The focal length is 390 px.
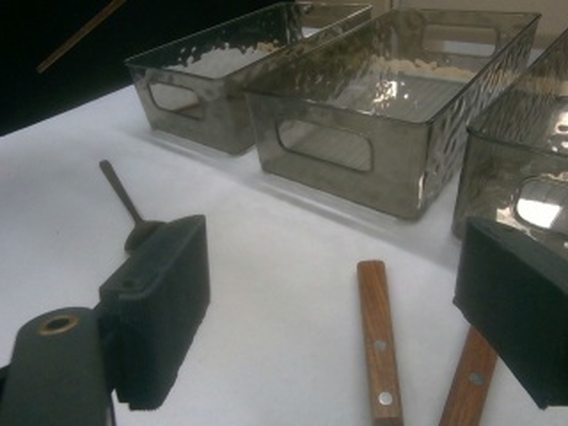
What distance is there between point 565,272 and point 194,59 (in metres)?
0.478

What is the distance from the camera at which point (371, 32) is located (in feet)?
1.391

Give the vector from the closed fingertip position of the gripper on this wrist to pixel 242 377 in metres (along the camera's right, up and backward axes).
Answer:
(-0.034, -0.077, -0.086)

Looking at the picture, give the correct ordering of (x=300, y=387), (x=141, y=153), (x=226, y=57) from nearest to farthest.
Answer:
(x=300, y=387)
(x=141, y=153)
(x=226, y=57)

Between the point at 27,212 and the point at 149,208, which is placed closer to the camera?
the point at 149,208

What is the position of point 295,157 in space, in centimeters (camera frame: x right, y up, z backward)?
(0.9, 4.4, -30.6)

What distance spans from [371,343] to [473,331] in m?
0.051

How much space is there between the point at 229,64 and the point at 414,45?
237mm

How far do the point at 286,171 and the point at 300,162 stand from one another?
23 millimetres

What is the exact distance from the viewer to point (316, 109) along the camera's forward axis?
10.24 inches

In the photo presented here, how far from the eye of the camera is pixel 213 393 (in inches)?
7.61

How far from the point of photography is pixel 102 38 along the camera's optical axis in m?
0.570

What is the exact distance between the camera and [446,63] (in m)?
0.439

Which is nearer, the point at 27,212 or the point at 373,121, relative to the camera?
the point at 373,121

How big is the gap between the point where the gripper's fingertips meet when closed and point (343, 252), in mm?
147

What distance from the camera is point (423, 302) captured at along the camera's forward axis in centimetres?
21.6

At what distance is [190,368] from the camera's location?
0.206m

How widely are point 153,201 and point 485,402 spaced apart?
0.279 metres

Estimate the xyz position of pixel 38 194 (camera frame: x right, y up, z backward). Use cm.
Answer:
(-23.3, 1.8, -37.2)

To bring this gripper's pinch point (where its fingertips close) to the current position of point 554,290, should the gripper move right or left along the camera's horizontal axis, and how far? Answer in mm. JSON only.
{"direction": "right", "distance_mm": 37}

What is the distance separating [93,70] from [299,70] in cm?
37.9

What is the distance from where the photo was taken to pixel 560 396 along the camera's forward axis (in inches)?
2.78

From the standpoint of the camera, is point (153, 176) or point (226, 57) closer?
point (153, 176)

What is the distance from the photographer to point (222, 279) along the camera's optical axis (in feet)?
0.829

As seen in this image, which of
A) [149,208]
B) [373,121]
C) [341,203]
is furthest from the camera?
[149,208]

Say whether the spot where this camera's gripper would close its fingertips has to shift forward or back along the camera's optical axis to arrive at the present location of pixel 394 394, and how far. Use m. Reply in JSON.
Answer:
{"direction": "forward", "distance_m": 0.054}

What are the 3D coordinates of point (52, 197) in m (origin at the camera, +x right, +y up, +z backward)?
(-0.215, 0.014, -0.365)
